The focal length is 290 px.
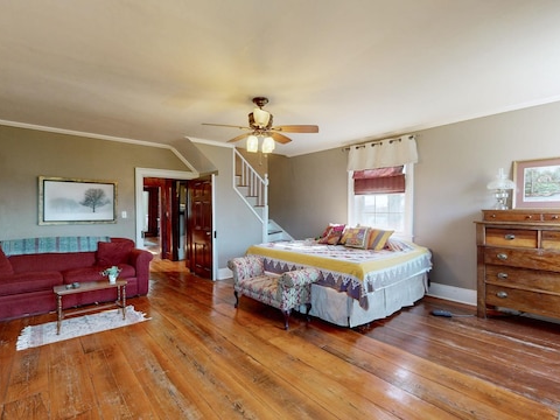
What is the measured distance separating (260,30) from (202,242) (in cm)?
445

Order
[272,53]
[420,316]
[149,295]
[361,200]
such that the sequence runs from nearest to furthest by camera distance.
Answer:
[272,53] < [420,316] < [149,295] < [361,200]

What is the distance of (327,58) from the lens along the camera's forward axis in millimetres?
2474

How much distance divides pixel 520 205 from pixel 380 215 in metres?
1.91

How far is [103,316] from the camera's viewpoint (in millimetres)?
3588

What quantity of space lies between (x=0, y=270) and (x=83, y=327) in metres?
1.52

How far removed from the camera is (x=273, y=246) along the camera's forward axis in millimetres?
4475

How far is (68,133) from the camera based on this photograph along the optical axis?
15.5 feet

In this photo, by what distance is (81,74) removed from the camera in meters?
2.71

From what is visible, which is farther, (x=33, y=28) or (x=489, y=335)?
(x=489, y=335)

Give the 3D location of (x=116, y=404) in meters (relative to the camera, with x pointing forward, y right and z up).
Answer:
(2.01, -1.14, -1.35)

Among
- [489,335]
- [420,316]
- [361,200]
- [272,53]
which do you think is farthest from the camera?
[361,200]

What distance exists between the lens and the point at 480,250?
3642 mm

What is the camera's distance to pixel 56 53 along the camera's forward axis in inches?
91.7

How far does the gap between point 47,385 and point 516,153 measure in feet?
17.7

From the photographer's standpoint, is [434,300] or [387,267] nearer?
[387,267]

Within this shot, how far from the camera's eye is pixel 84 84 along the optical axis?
2934mm

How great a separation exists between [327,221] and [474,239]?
250 centimetres

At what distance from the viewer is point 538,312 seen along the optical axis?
10.6ft

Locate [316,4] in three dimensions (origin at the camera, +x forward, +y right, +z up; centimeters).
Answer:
(182, 22, 127)

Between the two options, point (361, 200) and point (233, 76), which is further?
point (361, 200)

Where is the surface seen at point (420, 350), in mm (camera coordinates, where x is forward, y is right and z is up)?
(2846, 1336, -1341)

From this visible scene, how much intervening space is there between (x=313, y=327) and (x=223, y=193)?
3130 millimetres
